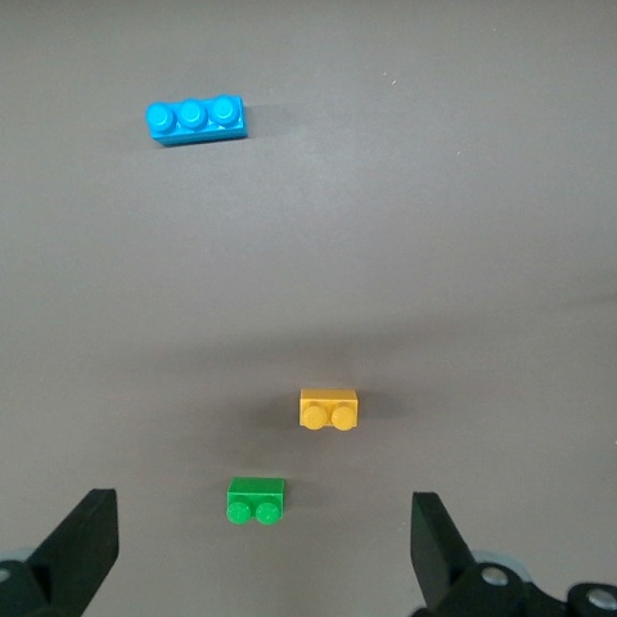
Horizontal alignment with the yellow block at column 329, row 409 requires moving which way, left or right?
Right
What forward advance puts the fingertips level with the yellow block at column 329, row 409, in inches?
~14.7 in
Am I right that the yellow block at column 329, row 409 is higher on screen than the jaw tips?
Yes
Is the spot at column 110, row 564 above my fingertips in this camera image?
No
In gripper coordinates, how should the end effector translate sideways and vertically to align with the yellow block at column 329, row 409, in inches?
Right: 1.7 in / down: 2.9 in
